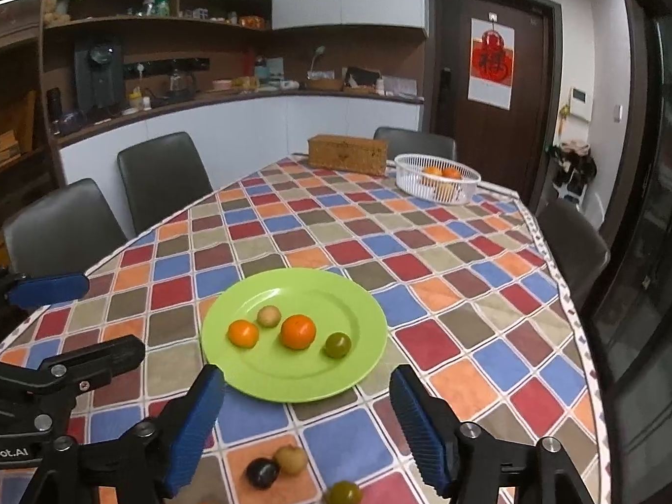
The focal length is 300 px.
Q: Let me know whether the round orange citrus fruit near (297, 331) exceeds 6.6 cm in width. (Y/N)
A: N
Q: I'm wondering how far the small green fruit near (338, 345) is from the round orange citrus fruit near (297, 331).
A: approx. 4.7 cm
